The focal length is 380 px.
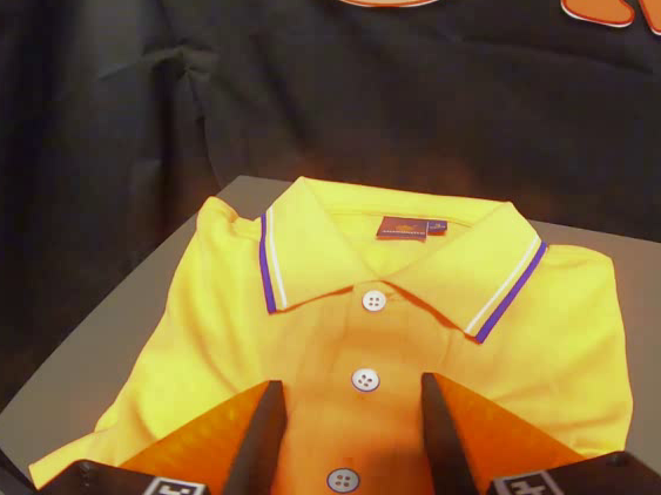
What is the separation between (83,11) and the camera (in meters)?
0.397

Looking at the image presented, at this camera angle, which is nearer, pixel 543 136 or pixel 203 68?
pixel 543 136

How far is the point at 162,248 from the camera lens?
14.71 inches

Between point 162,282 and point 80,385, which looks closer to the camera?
point 80,385

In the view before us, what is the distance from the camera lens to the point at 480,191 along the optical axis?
2.171ft

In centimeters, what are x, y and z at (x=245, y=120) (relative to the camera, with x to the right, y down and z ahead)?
(-17.5, -29.3, 71.5)

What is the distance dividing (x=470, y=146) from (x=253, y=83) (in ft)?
1.414

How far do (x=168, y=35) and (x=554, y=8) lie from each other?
2.247 ft

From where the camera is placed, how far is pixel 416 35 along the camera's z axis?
0.500 meters

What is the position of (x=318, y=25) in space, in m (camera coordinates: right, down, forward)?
(-0.027, -0.438, 0.544)

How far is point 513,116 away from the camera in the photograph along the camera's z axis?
53.4 centimetres

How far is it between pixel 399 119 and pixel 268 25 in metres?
0.321

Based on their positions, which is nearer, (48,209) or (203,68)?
(48,209)

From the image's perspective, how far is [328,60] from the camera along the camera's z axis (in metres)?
0.589

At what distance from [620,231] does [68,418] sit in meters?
0.879

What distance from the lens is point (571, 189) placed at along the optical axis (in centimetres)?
57.6

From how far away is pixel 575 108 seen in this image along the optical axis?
473 millimetres

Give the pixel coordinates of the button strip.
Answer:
[364, 379]

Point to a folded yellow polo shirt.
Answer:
(390, 329)
